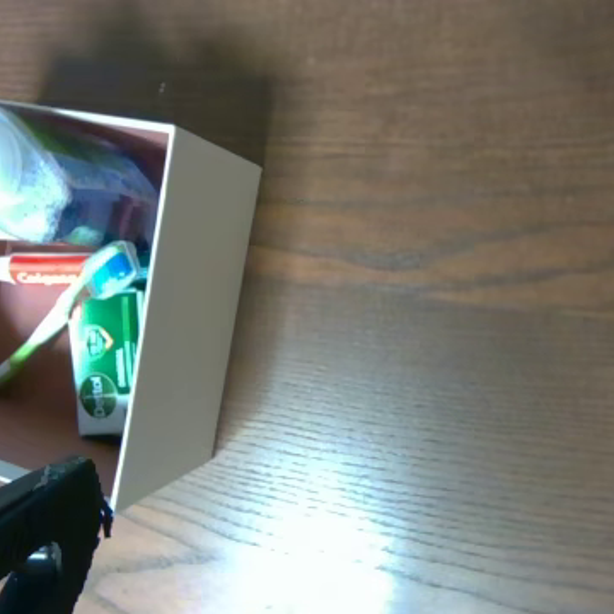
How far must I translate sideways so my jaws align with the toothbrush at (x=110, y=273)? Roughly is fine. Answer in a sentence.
To line the gripper up with the toothbrush at (x=110, y=273), it needs to move 142mm left.

